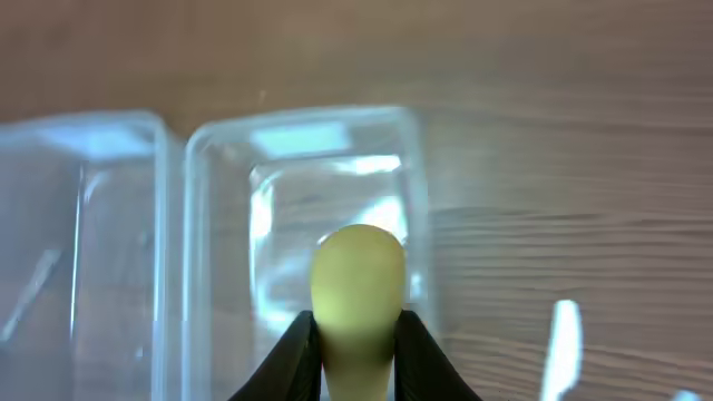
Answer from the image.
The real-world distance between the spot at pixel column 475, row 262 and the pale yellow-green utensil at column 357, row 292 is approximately 29 centimetres.
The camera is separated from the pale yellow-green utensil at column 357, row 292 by 8 centimetres.
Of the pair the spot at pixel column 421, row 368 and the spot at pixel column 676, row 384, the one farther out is the spot at pixel column 676, row 384.
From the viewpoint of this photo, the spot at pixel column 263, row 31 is 41 centimetres away.
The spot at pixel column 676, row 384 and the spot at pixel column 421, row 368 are 38 centimetres apart.
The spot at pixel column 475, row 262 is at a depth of 34 centimetres.
